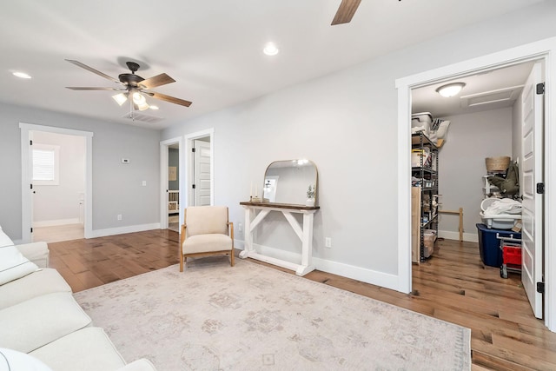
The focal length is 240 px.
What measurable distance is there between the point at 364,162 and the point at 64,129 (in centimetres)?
555

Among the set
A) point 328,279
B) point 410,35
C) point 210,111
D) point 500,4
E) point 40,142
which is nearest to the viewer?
point 500,4

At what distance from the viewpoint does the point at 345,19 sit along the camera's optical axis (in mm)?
1507

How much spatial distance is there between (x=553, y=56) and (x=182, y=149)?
5.48 m

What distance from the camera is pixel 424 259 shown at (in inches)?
138

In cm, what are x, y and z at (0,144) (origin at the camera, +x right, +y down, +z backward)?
(-466, -69, -409)

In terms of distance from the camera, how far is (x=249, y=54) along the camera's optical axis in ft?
8.48

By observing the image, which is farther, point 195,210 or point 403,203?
point 195,210

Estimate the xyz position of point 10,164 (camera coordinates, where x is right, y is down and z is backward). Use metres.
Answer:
(-4.59, -0.36, -4.18)

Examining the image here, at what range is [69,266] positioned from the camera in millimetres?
3295

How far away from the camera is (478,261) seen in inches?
136

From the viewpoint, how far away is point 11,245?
1646 millimetres

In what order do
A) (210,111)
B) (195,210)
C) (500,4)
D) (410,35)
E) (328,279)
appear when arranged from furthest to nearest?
(210,111) → (195,210) → (328,279) → (410,35) → (500,4)

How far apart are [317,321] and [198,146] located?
4.48 metres

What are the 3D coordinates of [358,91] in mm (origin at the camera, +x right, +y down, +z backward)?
(923, -1078, -2795)

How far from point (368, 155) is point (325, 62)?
1.16 m

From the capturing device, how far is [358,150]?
2801 mm

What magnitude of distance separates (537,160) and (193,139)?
5.16 metres

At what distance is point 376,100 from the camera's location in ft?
8.72

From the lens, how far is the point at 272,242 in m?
3.71

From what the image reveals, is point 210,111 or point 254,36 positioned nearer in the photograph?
point 254,36

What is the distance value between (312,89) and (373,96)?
32.6 inches

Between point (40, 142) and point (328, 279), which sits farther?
point (40, 142)
